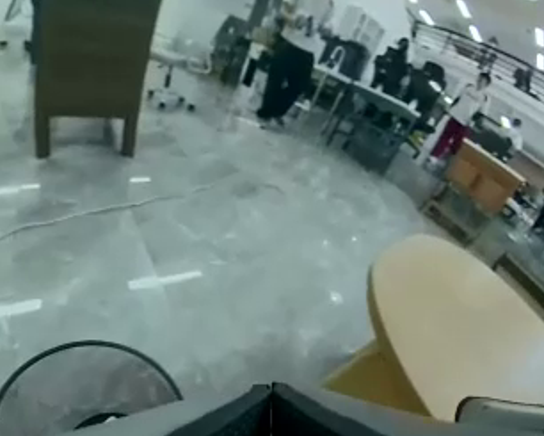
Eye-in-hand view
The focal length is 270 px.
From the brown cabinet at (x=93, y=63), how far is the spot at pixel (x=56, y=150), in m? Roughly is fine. Around 0.46m.
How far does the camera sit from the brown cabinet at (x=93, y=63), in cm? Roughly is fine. Around 90cm.
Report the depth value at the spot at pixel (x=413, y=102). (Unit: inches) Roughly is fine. Around 122in.
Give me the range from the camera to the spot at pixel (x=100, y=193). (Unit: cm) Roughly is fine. Around 94cm.
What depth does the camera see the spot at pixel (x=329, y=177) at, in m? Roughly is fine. Around 2.10m.
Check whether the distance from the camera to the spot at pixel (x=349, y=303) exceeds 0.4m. Yes.
